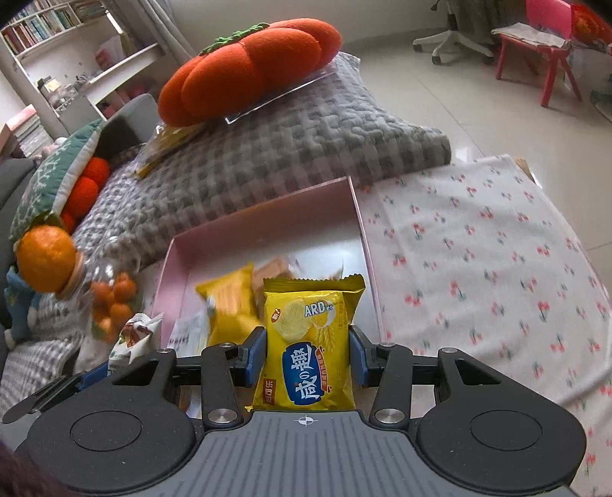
closer one (the spot at <404, 30>, the spot at <263, 340>): The spot at <263, 340>
more distant: the spot at <147, 96> or the spot at <524, 183>: The spot at <147, 96>
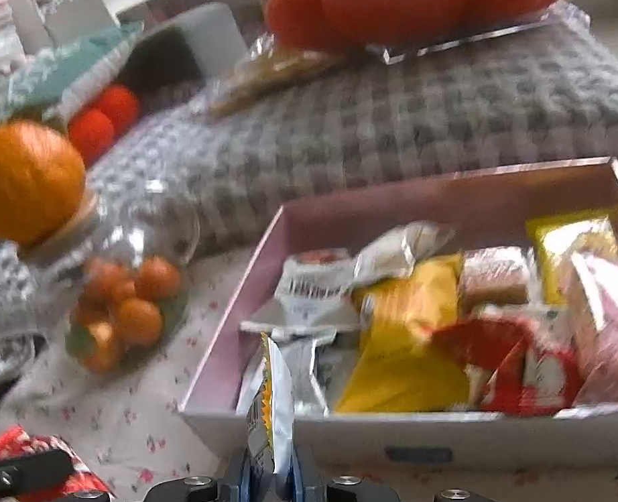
closer one (the spot at <87, 291>, the spot at <600, 397>): The spot at <600, 397>
more distant: the spot at <558, 26> or the spot at <218, 492>: The spot at <558, 26>
